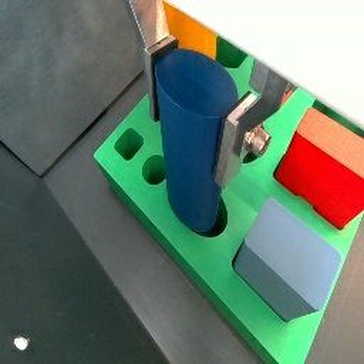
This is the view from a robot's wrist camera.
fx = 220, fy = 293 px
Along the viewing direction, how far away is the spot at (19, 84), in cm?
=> 26.8
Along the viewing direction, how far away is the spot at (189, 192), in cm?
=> 16.3
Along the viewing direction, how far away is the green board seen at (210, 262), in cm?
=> 18.5
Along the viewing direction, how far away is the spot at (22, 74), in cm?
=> 26.9
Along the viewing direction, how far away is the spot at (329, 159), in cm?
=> 15.8
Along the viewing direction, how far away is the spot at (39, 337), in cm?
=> 12.4
